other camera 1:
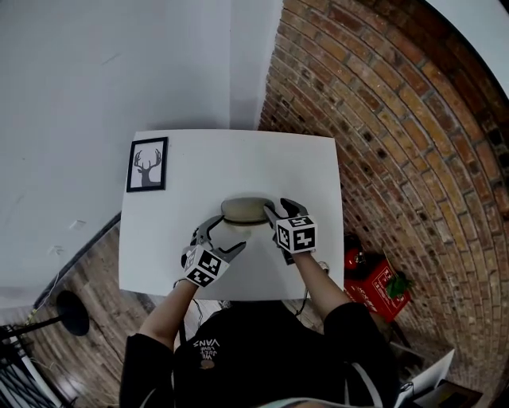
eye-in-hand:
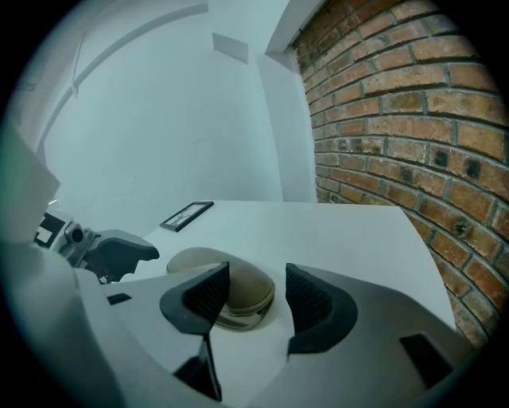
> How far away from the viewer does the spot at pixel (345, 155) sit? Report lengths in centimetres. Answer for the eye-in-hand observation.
~36.5 cm
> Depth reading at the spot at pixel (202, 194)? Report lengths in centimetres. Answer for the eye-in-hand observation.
~68.6 cm
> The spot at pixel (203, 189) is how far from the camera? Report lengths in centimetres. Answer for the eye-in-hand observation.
~67.7 cm
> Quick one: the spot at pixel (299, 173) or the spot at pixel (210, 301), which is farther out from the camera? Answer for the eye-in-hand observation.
the spot at pixel (299, 173)
